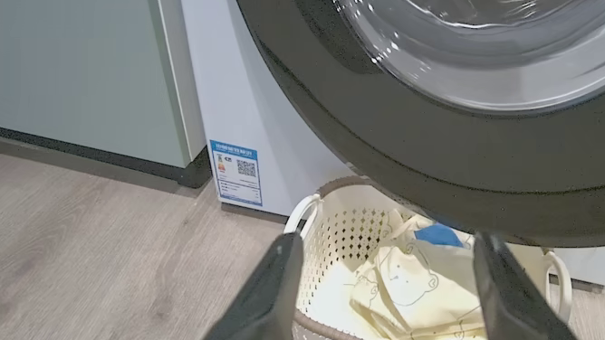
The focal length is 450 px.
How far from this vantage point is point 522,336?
67mm

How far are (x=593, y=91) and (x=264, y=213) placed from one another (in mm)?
550

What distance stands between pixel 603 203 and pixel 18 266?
740mm

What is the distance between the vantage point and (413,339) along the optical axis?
0.473 m

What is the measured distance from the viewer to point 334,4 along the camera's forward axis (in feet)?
1.400

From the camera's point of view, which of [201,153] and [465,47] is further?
[201,153]

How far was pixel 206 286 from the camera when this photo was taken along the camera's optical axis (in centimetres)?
64.3

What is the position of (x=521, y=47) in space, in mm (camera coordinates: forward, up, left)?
(412, 123, -215)

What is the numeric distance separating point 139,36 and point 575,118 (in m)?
0.479

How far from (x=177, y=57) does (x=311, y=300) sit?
13.53 inches

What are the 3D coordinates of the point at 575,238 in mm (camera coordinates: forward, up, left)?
(282, -49, -191)

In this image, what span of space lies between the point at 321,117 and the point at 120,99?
31.2cm

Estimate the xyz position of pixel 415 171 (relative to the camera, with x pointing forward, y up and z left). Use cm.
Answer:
(40.6, -0.2, -10.5)

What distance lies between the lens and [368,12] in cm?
43.9

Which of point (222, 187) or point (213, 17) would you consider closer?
point (213, 17)

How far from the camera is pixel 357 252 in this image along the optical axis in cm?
59.6

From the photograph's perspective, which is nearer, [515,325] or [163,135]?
[515,325]

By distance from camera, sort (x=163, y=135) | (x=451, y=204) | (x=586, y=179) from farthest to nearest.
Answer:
1. (x=163, y=135)
2. (x=451, y=204)
3. (x=586, y=179)

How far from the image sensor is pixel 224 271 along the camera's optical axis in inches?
25.99

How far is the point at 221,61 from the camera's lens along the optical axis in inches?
21.32

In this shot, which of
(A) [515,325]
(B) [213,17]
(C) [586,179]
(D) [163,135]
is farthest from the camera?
(D) [163,135]

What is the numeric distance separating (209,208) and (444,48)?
1.545 ft

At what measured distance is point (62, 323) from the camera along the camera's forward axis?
0.617 m
